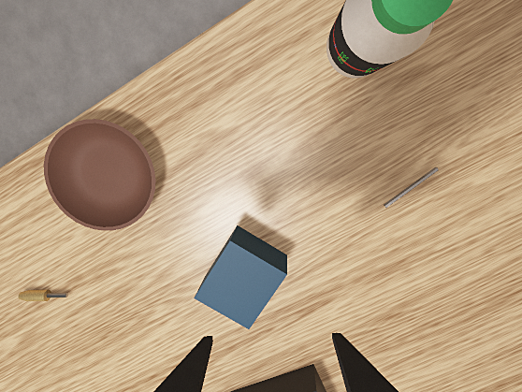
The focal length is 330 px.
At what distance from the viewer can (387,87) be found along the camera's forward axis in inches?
9.48

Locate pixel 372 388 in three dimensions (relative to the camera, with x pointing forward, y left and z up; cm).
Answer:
(13.3, -4.6, -7.8)

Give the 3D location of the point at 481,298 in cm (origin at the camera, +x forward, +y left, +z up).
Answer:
(27.5, -18.9, -8.8)

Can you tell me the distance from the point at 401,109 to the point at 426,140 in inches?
1.22

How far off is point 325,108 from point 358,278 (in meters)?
0.145

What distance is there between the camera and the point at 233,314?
0.256m

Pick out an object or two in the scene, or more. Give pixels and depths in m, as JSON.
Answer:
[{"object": "plug", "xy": [39, 295], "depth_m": 0.296}, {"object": "bowl", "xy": [99, 174], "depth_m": 0.270}, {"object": "bottle", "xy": [388, 17], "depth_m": 0.130}, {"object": "block", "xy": [243, 278], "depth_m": 0.248}]

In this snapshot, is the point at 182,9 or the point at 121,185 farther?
the point at 182,9

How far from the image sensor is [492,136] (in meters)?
0.243

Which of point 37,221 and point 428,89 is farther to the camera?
point 37,221

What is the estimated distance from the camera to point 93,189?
0.274 meters

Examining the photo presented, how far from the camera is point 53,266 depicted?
0.979 feet

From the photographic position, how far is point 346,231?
0.886 ft

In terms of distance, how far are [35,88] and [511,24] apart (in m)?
1.430

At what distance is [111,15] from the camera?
3.729ft

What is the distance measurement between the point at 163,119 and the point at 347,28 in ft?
0.512

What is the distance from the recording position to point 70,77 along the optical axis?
1198 millimetres

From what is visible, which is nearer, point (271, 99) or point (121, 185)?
point (271, 99)
